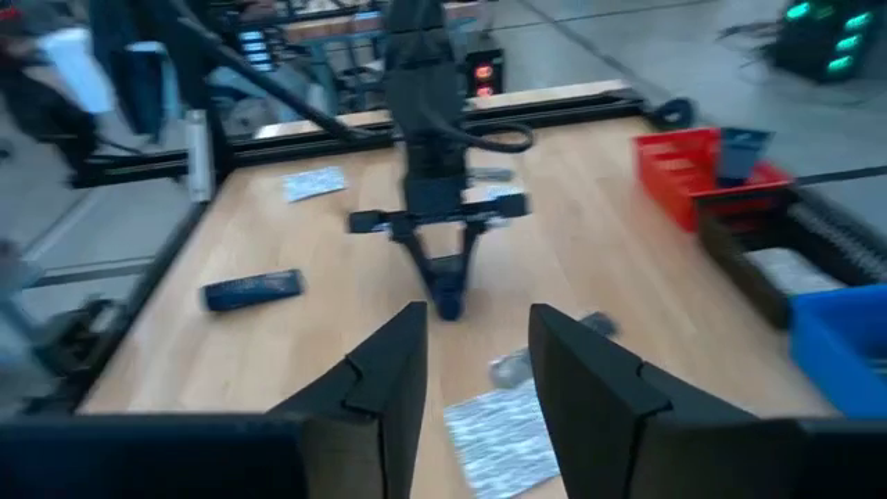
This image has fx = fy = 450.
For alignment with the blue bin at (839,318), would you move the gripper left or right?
It's right for the blue bin at (839,318).

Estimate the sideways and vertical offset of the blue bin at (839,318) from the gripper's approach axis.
Go 30.4 centimeters to the right and 12.2 centimeters down.

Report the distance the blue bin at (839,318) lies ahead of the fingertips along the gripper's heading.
It's 21.6 centimeters.

